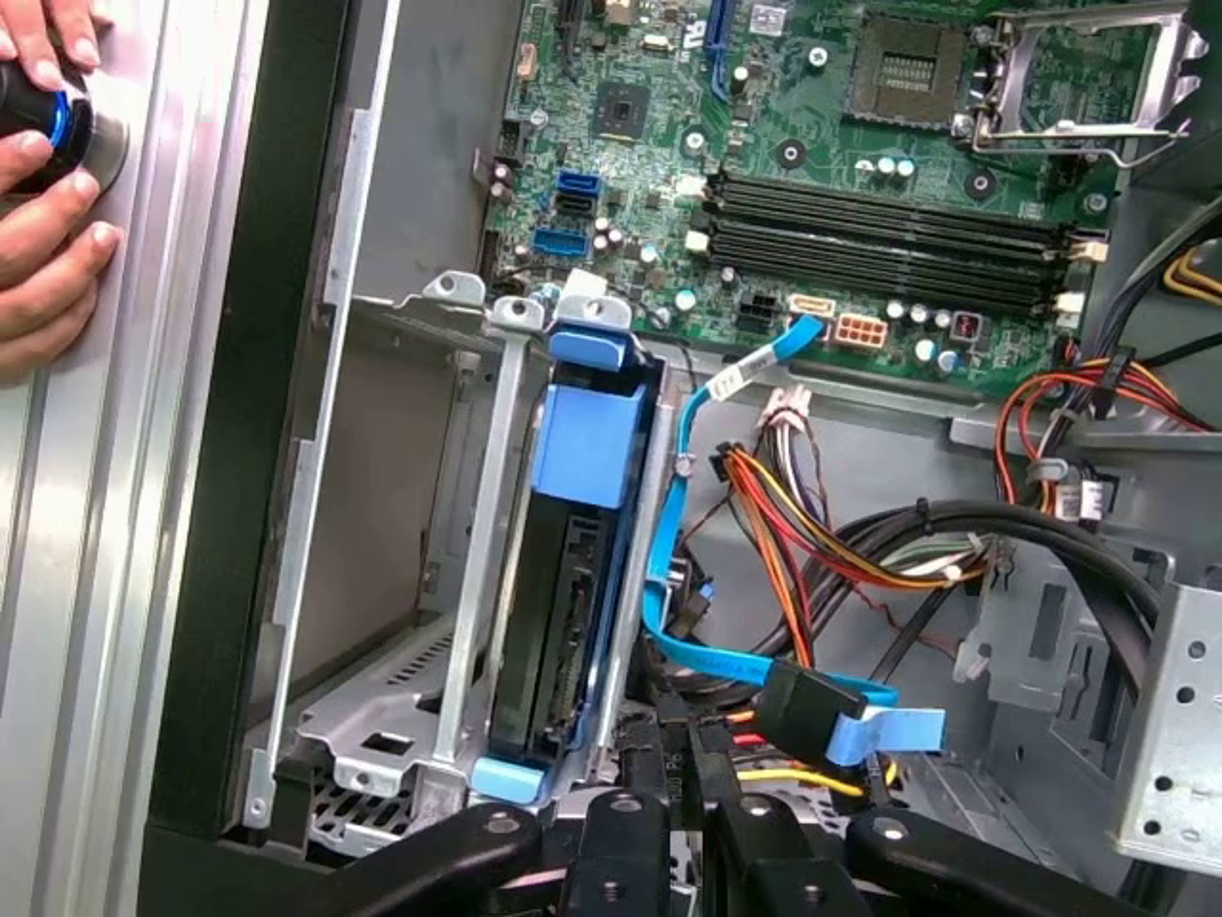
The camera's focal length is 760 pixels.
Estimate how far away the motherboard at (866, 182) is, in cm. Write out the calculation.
Real size ≈ 24.7 cm
Endpoints: (503, 133), (1108, 215)
Size in pixels = √((1108 - 503)² + (215 - 133)²) = 611 px
Distance = focal length · real size / size in pixels = 760 · 24.7 / 611 = 30.7 cm
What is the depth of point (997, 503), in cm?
25.3
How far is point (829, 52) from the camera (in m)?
0.307
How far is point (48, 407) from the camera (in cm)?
37.1
